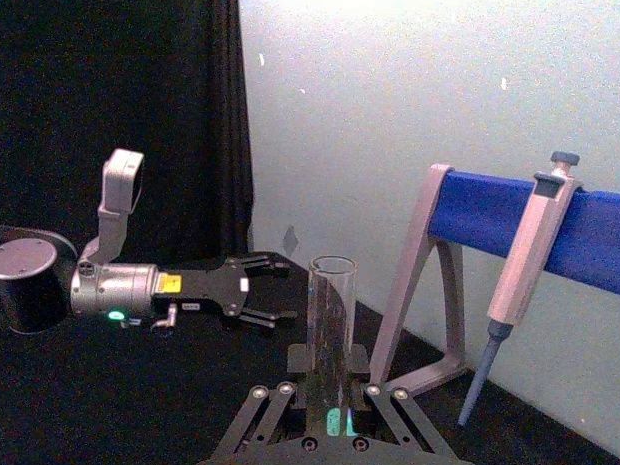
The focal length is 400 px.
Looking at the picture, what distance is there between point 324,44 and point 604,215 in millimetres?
583

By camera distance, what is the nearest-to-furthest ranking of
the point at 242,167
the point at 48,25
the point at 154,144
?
the point at 48,25, the point at 154,144, the point at 242,167

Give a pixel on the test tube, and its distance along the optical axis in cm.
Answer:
(331,321), 13.8 cm

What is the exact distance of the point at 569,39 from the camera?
387 mm

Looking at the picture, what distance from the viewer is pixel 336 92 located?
0.71 meters

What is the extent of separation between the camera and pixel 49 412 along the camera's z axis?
0.42 meters

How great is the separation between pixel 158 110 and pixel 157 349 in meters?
0.61

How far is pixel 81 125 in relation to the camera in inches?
33.11

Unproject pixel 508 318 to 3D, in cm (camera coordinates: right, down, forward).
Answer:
(15.3, 6.6, 30.2)

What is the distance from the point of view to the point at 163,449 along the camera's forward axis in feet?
1.24

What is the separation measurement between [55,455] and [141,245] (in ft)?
2.12

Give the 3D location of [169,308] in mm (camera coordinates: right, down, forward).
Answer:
(-145, 79, 405)

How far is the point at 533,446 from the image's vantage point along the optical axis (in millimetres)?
398

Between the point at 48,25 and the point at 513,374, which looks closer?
the point at 513,374

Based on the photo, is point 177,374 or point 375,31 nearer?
point 177,374

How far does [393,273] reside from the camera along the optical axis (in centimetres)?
64.6

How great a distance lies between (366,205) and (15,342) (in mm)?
566

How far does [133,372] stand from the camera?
49.3 centimetres
